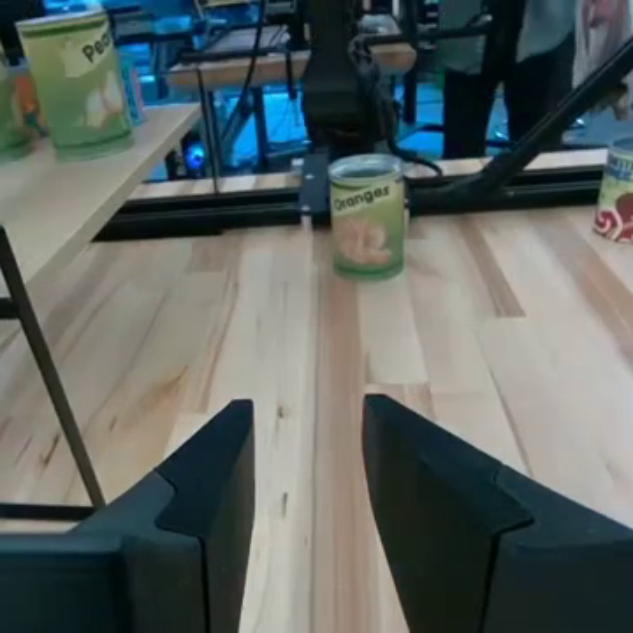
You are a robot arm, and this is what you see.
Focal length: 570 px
The can at pixel (366, 174) is positioned to the gripper's right.
For the fingertips to be even with the can at pixel (366, 174), the arm must advance 401 millimetres.
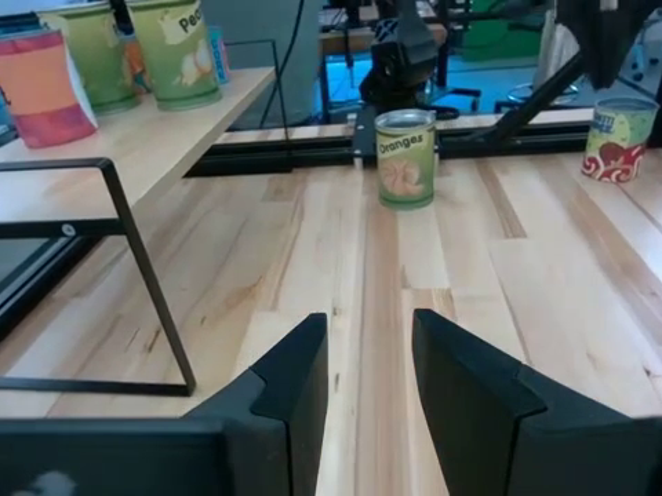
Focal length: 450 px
The can at pixel (403, 126) is positioned to the gripper's right.
For the fingertips to be even with the can at pixel (403, 126), the arm must advance 410 millimetres.
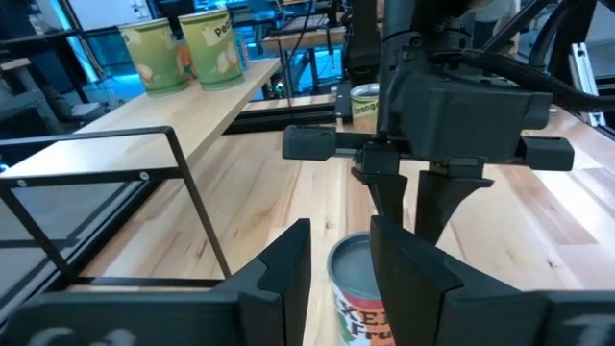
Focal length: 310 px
The can at pixel (148, 37) is positioned to the gripper's left.
For the fingertips to be even with the can at pixel (148, 37), the arm must advance 366 millimetres.
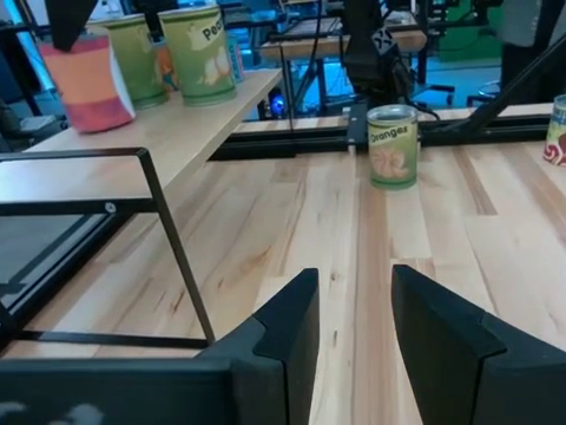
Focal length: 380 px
The can at pixel (392, 118) is positioned to the gripper's right.
For the fingertips to be even with the can at pixel (392, 118), the arm must advance 410 millimetres.
